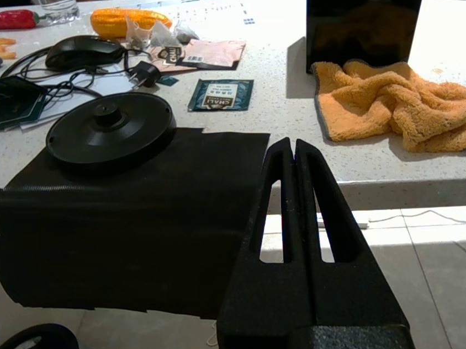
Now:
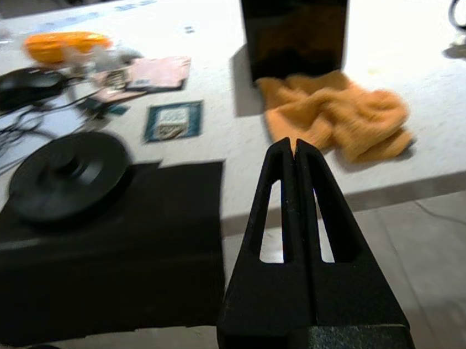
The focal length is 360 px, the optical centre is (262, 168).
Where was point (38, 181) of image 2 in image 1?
[78, 128]
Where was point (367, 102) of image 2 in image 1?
[434, 90]
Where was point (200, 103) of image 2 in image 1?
[250, 82]
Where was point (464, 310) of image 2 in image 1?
out of view
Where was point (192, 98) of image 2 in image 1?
[243, 77]
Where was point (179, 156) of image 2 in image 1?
[223, 126]
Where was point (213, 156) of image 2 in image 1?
[258, 129]
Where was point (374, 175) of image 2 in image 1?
[435, 166]
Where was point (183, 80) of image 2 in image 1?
[236, 61]
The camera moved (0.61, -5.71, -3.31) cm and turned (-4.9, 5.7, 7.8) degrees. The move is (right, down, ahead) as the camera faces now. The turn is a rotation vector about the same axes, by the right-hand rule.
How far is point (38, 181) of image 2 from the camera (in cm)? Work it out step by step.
Same point in image 1: (78, 128)
Lens distortion: small
With the camera's turn undone = (78, 128) rotated by (4.9, -5.7, -7.8) degrees = (22, 123)
Disparity in y = 123 - 181 = -58 px
Pixels from centre = 123 - 168 = -45 px
Depth = (focal length · move down - pixels from centre · move ahead) / disparity = (360 · (-5.71) - (-45) · (-3.31)) / (-58) = (-2055.6 - 148.95) / (-58) = -2204.55 / (-58) = 38.0 cm
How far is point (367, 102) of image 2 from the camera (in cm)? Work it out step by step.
Same point in image 1: (434, 90)
Lens distortion: small
With the camera's turn undone = (434, 90) rotated by (4.9, -5.7, -7.8) degrees = (382, 41)
Disparity in y = 41 - 102 = -61 px
Pixels from centre = 41 - 168 = -127 px
Depth = (focal length · move down - pixels from centre · move ahead) / disparity = (360 · (-5.71) - (-127) · (-3.31)) / (-61) = (-2055.6 - 420.37) / (-61) = -2475.97 / (-61) = 40.6 cm
